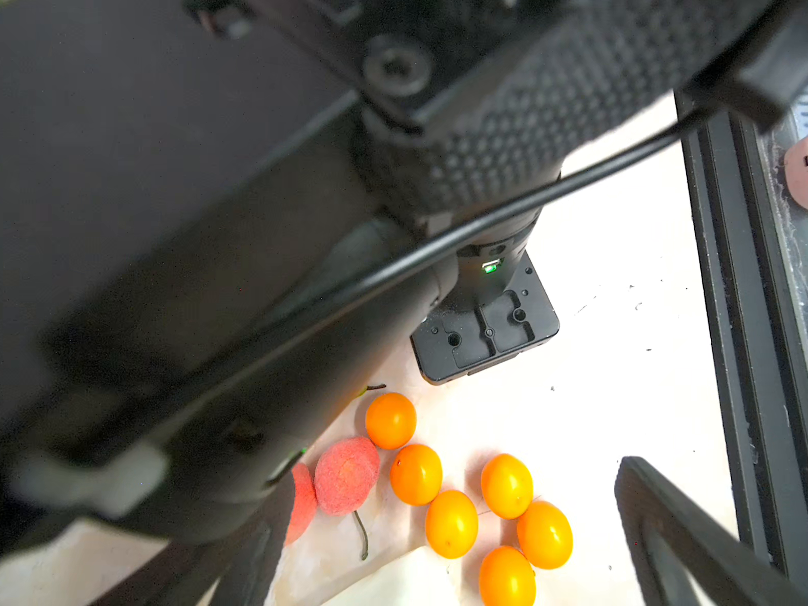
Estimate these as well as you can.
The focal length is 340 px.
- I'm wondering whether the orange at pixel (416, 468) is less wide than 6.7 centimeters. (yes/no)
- yes
